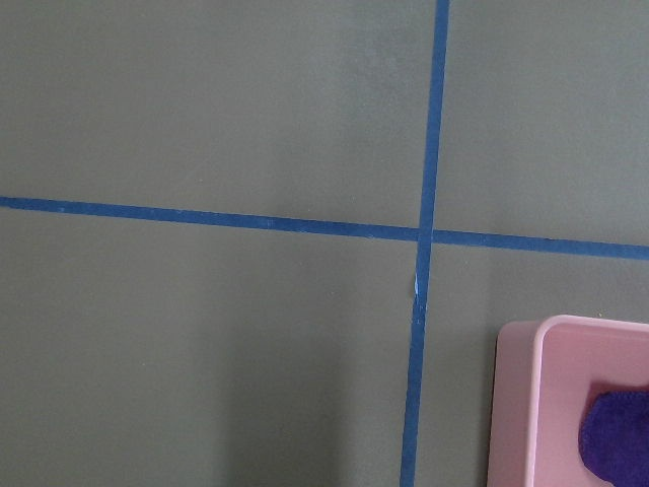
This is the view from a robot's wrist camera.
From where this photo was taken, how far away is point [11, 267]? Reply in plain English.
Answer:
The depth is 37.7 cm.
Point [245, 456]: more than 65 cm from the lens or not? Yes or no?
Answer:
No
dist point [88, 105] to point [553, 341]? Reply in plain English.
Answer:
They're about 40.4 cm apart.
Is the separation between point [553, 341] and the camera under 10 cm? Yes or no?
Answer:
No
Taking depth into account, what's the distance between point [417, 155] and point [41, 389]? Reply in plain English.
Answer:
approx 34.3 cm
